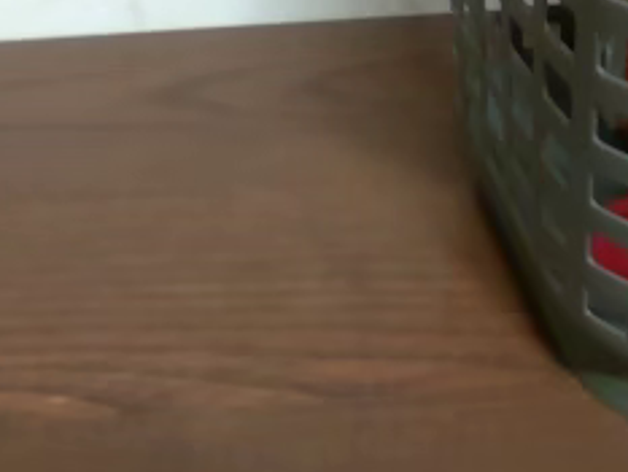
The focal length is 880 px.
estimated 3D distance, the spot at pixel [475, 160] to the spot at pixel [141, 284] = 16.3 centimeters
estimated 3D distance, the spot at pixel [505, 351] to the spot at pixel [561, 241] = 6.9 centimeters
estimated 3D distance, the spot at pixel [17, 66] to the spot at pixel [12, 109] = 5.9 centimeters
the spot at pixel [152, 462] camera distance = 30.7 centimeters
depth diff the spot at pixel [12, 109] - the spot at pixel [561, 241] = 22.6 centimeters
the spot at pixel [17, 66] camera range = 56.4 centimeters
which farther the spot at pixel [475, 160] or the spot at pixel [505, 351] = the spot at pixel [475, 160]
the spot at pixel [141, 284] distance to camera = 38.5 centimeters
